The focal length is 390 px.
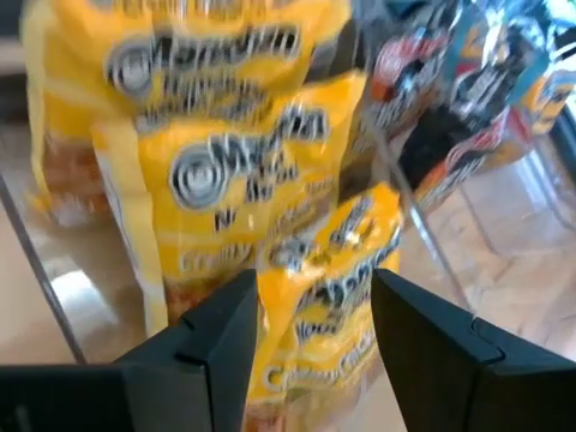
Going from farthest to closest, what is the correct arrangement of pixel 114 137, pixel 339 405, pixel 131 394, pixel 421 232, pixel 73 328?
pixel 421 232, pixel 339 405, pixel 73 328, pixel 114 137, pixel 131 394

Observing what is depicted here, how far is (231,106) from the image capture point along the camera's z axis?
172 millimetres

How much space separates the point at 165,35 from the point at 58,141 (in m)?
0.06

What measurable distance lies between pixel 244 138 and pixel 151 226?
0.05 m

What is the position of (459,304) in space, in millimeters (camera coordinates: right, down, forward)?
(152, 79, 349)

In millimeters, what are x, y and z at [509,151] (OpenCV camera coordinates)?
(228, -66, 404)

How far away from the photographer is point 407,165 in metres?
0.24

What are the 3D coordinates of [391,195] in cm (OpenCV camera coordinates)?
(4.7, -1.0, 17.9)

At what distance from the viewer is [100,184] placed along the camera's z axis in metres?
0.16

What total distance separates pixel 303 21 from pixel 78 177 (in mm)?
120

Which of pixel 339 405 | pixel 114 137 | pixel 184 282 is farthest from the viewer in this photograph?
pixel 339 405

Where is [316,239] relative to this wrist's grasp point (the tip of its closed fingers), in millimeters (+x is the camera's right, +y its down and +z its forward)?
(4, -11, 46)

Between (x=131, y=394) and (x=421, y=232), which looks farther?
(x=421, y=232)

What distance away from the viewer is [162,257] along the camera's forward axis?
143 mm

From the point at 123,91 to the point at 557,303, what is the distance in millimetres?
521

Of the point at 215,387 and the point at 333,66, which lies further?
the point at 333,66

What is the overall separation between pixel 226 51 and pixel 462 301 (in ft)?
0.99

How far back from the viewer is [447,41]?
0.28 m

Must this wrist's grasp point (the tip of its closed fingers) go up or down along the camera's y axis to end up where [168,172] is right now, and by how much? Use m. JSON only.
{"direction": "up", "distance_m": 0.035}

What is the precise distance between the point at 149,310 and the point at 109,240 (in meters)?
0.06

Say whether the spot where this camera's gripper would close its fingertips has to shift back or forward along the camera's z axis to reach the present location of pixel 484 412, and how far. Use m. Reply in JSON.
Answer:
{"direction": "back", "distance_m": 0.052}

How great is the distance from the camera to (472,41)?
0.38 metres

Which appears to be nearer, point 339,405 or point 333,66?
point 333,66

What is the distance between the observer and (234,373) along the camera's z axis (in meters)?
0.08

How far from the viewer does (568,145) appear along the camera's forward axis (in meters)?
0.60

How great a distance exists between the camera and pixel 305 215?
194mm

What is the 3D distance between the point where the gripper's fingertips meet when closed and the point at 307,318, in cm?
4.4
